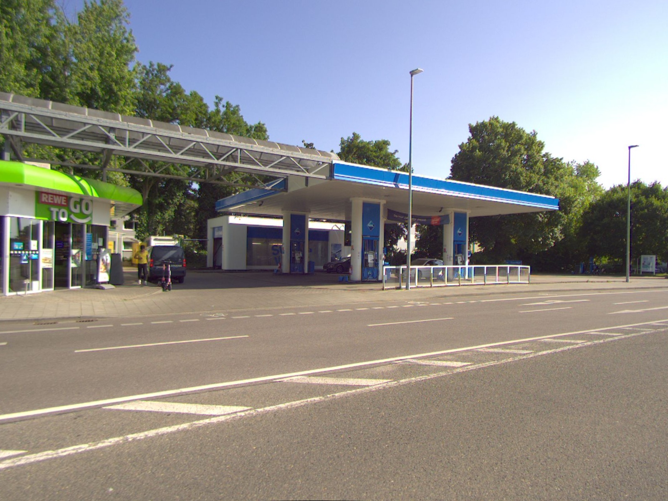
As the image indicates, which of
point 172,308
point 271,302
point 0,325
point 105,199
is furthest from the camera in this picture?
point 105,199

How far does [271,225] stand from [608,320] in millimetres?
29035

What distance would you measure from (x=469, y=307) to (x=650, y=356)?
663 cm

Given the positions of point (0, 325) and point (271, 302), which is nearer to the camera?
point (0, 325)

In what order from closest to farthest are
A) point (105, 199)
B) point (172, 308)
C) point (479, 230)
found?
point (172, 308)
point (105, 199)
point (479, 230)

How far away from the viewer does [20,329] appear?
807cm

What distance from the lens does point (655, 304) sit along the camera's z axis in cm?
1453

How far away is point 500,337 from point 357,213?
16.3 meters

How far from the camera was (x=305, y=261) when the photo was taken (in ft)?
106

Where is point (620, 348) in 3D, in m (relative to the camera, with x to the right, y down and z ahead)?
(4.73, 1.55, 6.98)

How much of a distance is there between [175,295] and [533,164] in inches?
1597

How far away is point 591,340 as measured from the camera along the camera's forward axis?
752 cm

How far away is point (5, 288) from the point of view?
12.5 metres

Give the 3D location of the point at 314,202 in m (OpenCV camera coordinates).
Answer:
(-1.37, -3.17, 27.99)

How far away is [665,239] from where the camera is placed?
49.8 metres

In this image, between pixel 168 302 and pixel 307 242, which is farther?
pixel 307 242

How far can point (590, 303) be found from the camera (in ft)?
47.6

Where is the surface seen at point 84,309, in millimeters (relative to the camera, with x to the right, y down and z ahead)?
(-6916, 1554, 11095)

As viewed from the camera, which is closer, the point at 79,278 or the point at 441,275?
the point at 79,278

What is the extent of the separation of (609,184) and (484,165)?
72.7 ft

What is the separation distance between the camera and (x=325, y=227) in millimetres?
39492

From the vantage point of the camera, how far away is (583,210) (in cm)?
5598

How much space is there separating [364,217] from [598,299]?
12.0 m
